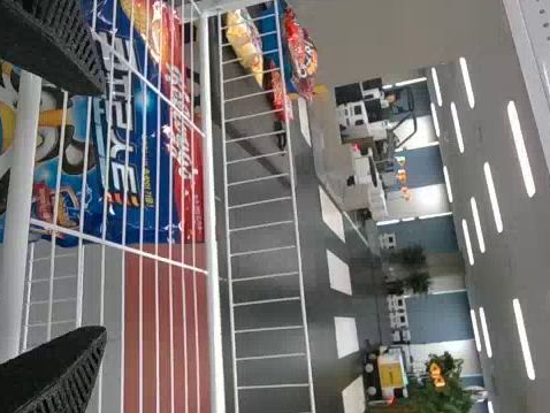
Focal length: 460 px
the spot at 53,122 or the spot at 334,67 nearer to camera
spot at 53,122
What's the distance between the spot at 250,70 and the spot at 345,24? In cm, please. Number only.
103
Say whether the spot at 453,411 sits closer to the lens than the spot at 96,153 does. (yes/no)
No
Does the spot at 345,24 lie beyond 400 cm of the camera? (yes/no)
No
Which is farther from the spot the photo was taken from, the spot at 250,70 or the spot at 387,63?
spot at 387,63
